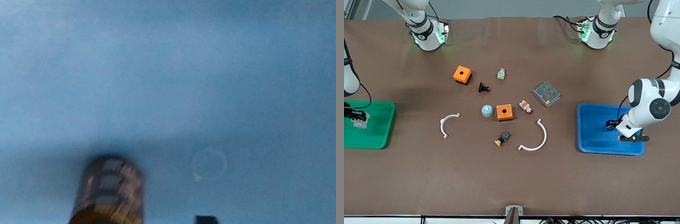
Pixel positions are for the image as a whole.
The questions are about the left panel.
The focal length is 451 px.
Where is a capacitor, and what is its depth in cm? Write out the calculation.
Position in the image: (106, 212)
Opposite edges: (72, 214), (144, 214)
Span in the image = 144 − 72 = 72 px
Physical span ≈ 2.8 cm
Depth = focal length × physical span / span in the image = 451 × 2.8 / 72 = 17.5 cm
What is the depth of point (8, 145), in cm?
21.2
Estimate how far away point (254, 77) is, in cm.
19.6
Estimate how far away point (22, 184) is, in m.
0.216
